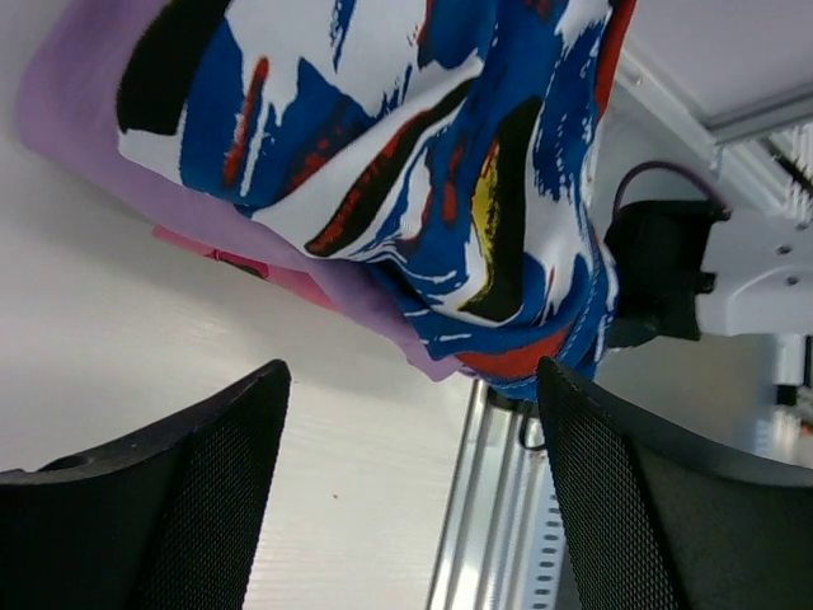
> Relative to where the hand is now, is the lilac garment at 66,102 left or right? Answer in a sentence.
From the hand's current position, the lilac garment at 66,102 is to the left.
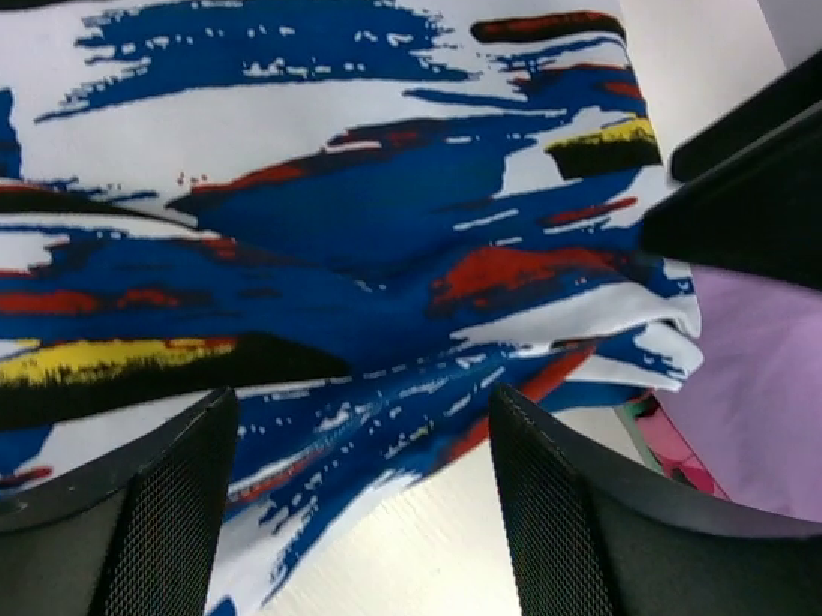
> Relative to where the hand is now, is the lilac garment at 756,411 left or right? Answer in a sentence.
From the hand's current position, the lilac garment at 756,411 is to the right.
